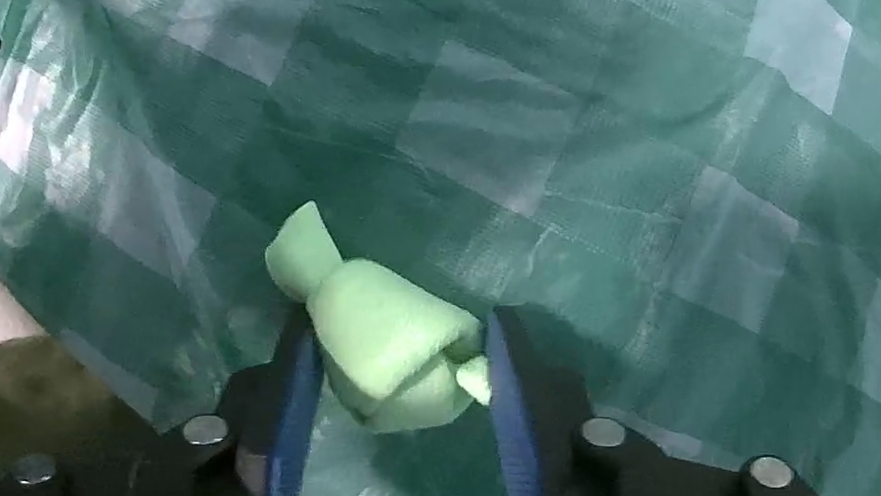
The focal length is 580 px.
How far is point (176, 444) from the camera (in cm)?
7.2
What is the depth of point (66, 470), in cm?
6.7
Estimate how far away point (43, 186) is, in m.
0.14
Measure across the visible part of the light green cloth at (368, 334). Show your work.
Actual size ≈ 2.6 cm
Edges: (331, 387), (407, 281)
Size in pixels = sqrt((407 - 331)^2 + (387 - 281)^2) = 130 px
